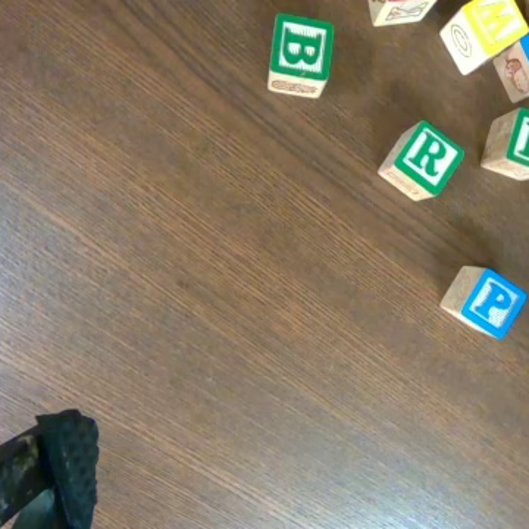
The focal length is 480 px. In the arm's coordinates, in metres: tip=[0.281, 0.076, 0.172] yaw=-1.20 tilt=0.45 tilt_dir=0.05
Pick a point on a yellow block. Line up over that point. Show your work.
Yellow block: pixel (504, 30)
Where the gripper would land: (280, 314)
Gap right in the picture ~ 0.117 m
Gap up in the picture ~ 0.158 m
Picture right, in the arm's axes = (cos(yaw), sin(yaw)) = (cos(-1.20), sin(-1.20)) = (0.362, -0.932)
Picture up, in the arm's axes = (-sin(yaw), cos(yaw)) = (0.932, 0.362)
Move = gap right * picture right + gap up * picture up = 0.117 * (0.362, -0.932) + 0.158 * (0.932, 0.362) = (0.190, -0.052) m
New position = tip + move = (0.281, 0.076) + (0.190, -0.052) = (0.471, 0.024) m
Length of the move = sqrt(0.190**2 + (-0.052)**2) = 0.197 m
Lined up before the move (within 0.02 m)? 0.197 >= 0.02, so no
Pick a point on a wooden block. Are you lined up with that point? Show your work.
Wooden block: pixel (423, 160)
Where the gripper would land: (280, 314)
Gap right in the picture ~ 0.074 m
Gap up in the picture ~ 0.085 m
Picture right, in the arm's axes = (cos(yaw), sin(yaw)) = (cos(-1.20), sin(-1.20)) = (0.362, -0.932)
Picture up, in the arm's axes = (-sin(yaw), cos(yaw)) = (0.932, 0.362)
Move = gap right * picture right + gap up * picture up = 0.074 * (0.362, -0.932) + 0.085 * (0.932, 0.362) = (0.106, -0.038) m
New position = tip + move = (0.281, 0.076) + (0.106, -0.038) = (0.387, 0.038) m
Length of the move = sqrt(0.106**2 + (-0.038)**2) = 0.113 m
Lined up (within 0.02 m)? 0.113 >= 0.02, so no
